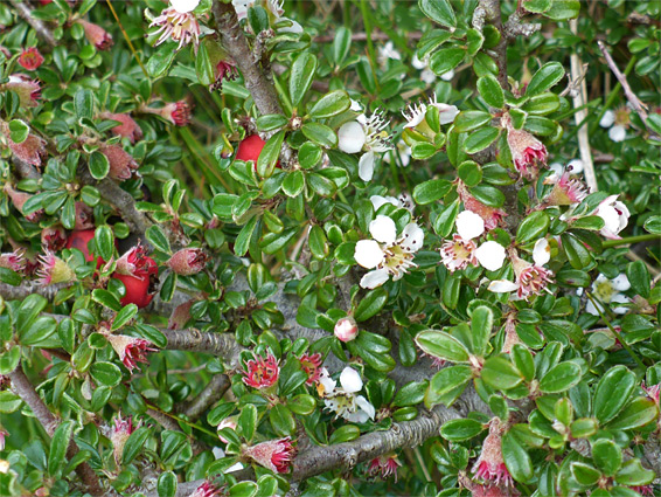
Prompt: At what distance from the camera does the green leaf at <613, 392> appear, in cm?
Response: 13.3 cm

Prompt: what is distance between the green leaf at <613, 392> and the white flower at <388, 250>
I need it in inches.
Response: 1.5 in

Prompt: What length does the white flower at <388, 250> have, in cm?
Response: 1.2 cm

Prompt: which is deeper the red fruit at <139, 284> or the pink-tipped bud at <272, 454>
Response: the red fruit

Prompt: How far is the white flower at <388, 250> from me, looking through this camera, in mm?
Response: 153 mm

